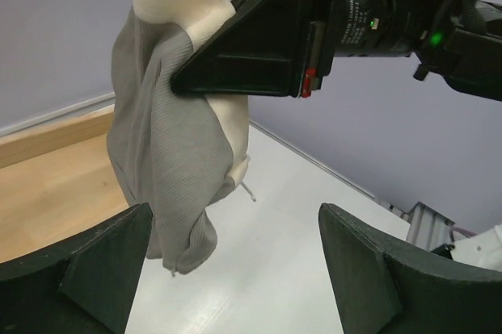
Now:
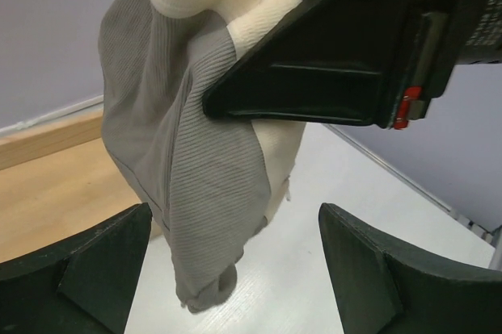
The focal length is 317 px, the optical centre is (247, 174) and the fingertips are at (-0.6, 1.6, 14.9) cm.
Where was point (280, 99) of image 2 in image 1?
[226, 81]
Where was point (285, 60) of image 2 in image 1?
[227, 52]
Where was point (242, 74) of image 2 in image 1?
[198, 62]
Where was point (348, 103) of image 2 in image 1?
[270, 83]
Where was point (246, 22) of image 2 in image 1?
[199, 26]
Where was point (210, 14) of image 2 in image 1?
[172, 25]
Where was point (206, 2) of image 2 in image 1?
[169, 14]
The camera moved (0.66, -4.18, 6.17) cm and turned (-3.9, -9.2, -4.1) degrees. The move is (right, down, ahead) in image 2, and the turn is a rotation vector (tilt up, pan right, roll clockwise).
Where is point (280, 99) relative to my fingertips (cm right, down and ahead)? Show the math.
Same point in image 1: (226, 81)
Lens distortion: small
With the camera's turn undone = (226, 81) rotated by (3.9, 9.2, 4.1) degrees = (285, 57)
Parallax in y = 57 - 99 = -42 px
Pixels from centre = 57 - 174 = -117 px
Depth = (focal length * move down - pixels from centre * move ahead) / parallax = (317 * (-4.18) - (-117) * 6.17) / (-42) = (-1325.06 - (-721.89)) / (-42) = -603.17 / (-42) = 14.4 cm
Right of the camera = (x - centre x) * depth / focal length = (280 - 247) * 14.4 / 317 = 1.5 cm
Down from the camera = (y - centre y) * depth / focal length = (99 - 174) * 14.4 / 317 = -3.4 cm
Offset = (right, down, depth) - fingertips = (1.5, -3.4, 14.4) - (-0.6, 1.6, 14.9) = (2.1, -5.0, -0.5) cm
Would the fingertips close on that exact spot? no
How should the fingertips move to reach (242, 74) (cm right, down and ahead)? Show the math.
Same point in image 1: (198, 62)
Lens distortion: small
With the camera's turn undone = (198, 62) rotated by (3.9, 9.2, 4.1) degrees = (258, 37)
Parallax in y = 37 - 74 = -37 px
Pixels from centre = 37 - 174 = -137 px
Depth = (focal length * move down - pixels from centre * move ahead) / parallax = (317 * (-4.18) - (-137) * 6.17) / (-37) = (-1325.06 - (-845.29)) / (-37) = -479.77 / (-37) = 13.0 cm
Right of the camera = (x - centre x) * depth / focal length = (242 - 247) * 13.0 / 317 = -0.2 cm
Down from the camera = (y - centre y) * depth / focal length = (74 - 174) * 13.0 / 317 = -4.1 cm
Offset = (right, down, depth) - fingertips = (-0.2, -4.1, 13.0) - (-0.6, 1.6, 14.9) = (0.4, -5.7, -1.9) cm
Would the fingertips close on that exact spot? no
